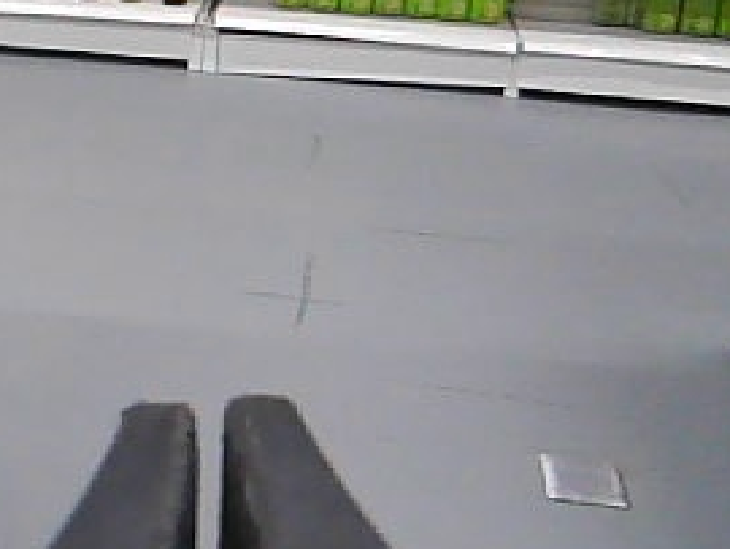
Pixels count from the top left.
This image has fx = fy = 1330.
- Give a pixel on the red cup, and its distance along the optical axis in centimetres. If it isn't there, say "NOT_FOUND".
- NOT_FOUND
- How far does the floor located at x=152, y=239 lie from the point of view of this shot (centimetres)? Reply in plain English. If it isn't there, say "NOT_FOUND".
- In camera coordinates, the floor located at x=152, y=239 has a depth of 269 centimeters.
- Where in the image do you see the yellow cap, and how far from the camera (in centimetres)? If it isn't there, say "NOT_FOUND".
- NOT_FOUND
